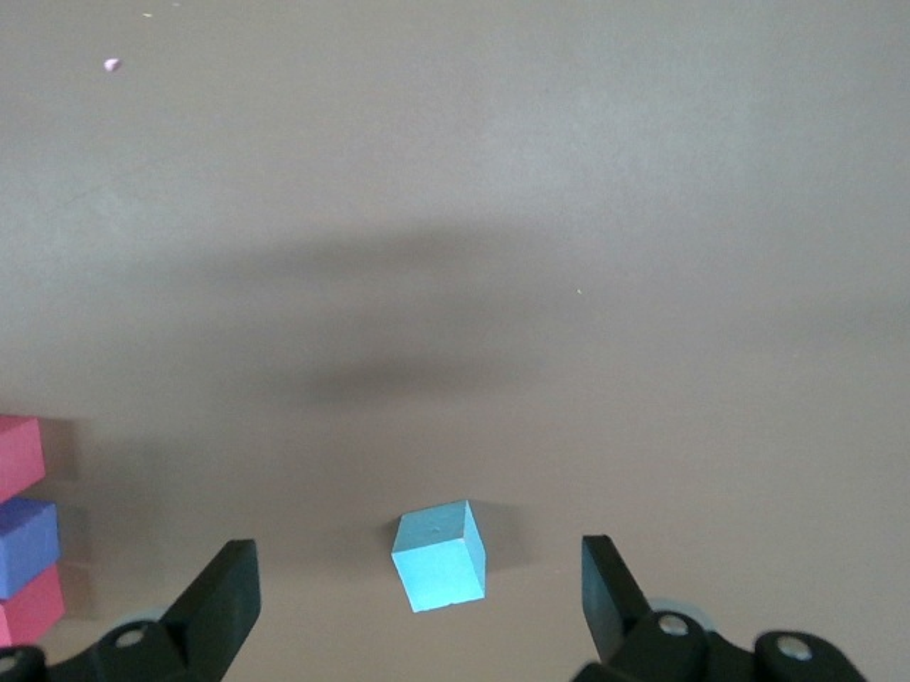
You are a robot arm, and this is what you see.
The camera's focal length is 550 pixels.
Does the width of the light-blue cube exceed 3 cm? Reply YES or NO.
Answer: YES.
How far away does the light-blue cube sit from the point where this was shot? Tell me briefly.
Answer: It's about 43.6 cm away.
